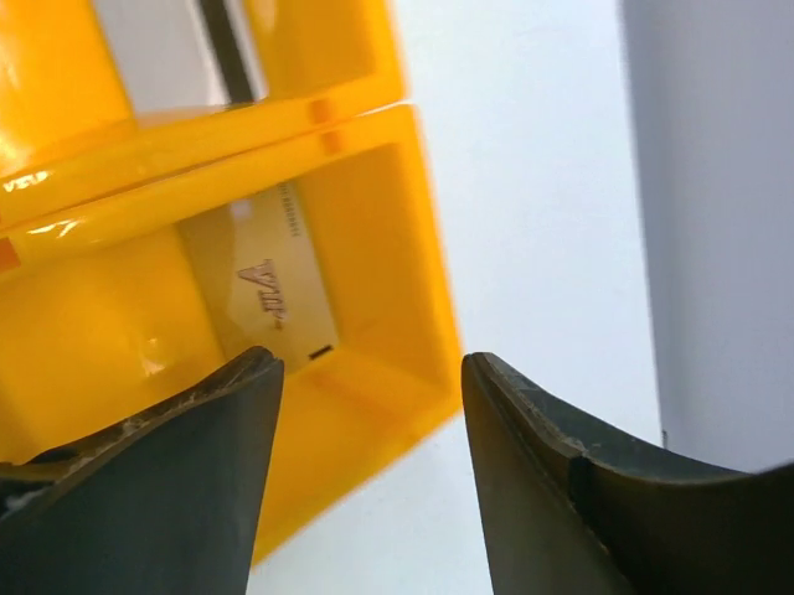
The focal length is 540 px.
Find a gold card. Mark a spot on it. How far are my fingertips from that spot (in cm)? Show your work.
Where the fingertips would meet: at (370, 361), depth ≈ 14.9 cm
Gold card: at (249, 248), depth ≈ 23.2 cm
Forward = object depth - fingertip depth = 23.2 - 14.9 = 8.3 cm
Right of the fingertips ≈ -5.3 cm
Down from the fingertips ≈ -3.9 cm
Total distance = sqrt(forward^2 + right^2 + down^2) = sqrt(8.3^2 + (-5.3)^2 + (-3.9)^2) = 10.6 cm
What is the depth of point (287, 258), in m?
0.244
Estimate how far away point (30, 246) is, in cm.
11.9
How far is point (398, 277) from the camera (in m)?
0.206
